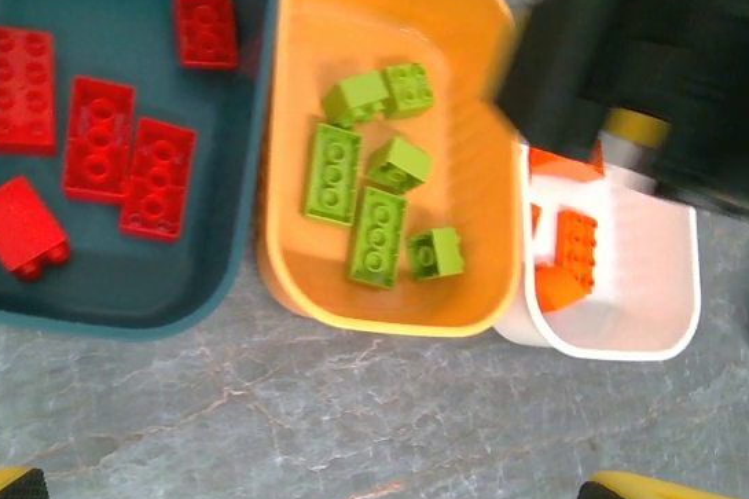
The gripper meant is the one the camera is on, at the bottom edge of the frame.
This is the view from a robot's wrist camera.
Input: wrist camera: gripper needs up or down to point at the orange tub at [359, 18]? Reply in plain English.
Output: Direction: up.
Input: wrist camera: gripper needs up or down to point at the red lego at [19, 57]? Reply in plain English.
Output: Direction: up.
Input: Should the TCP slide left or right to align with the red lego at [19, 57]? Reply in plain English.
Output: The answer is left.
Input: need to line the fingers up with the green lego at [377, 228], which way, left or right? Reply in plain English.
Output: right
Input: Depth to the green lego at [377, 228], please. Reply in plain English.
Output: Approximately 35.8 centimeters.
Input: What forward distance along the approach axis separates the fingertips from the orange lego at [591, 173]? Reply in plain English.
Output: Approximately 36.1 centimeters.
Input: remaining gripper advance to the red lego at [19, 57]? Reply in plain English.
Output: 24.0 centimeters from the fingertips.
Input: Moving forward 20 centimeters along where it's aimed, does the hand stay short of the orange tub at [359, 18]? Answer yes or no.
Output: Yes
